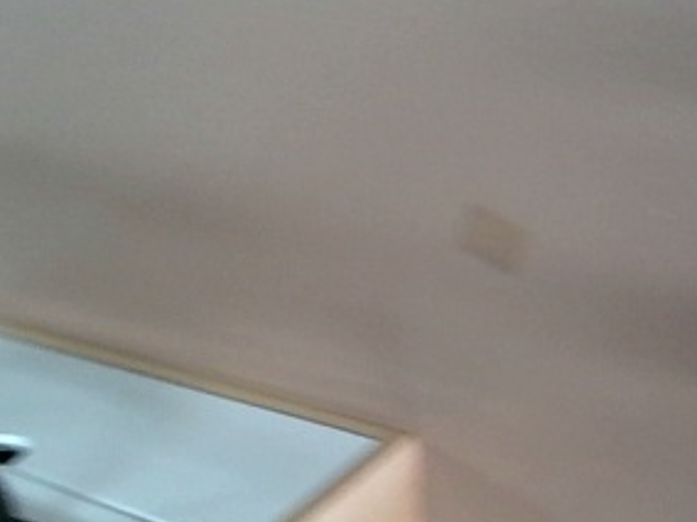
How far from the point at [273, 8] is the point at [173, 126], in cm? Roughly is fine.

9 centimeters

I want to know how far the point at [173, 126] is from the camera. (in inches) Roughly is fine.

19 inches

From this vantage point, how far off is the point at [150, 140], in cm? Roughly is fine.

50 centimeters

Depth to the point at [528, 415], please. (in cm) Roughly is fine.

42 centimeters

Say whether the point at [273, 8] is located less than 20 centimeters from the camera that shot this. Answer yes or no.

no

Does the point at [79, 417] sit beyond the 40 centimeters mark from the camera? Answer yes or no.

yes

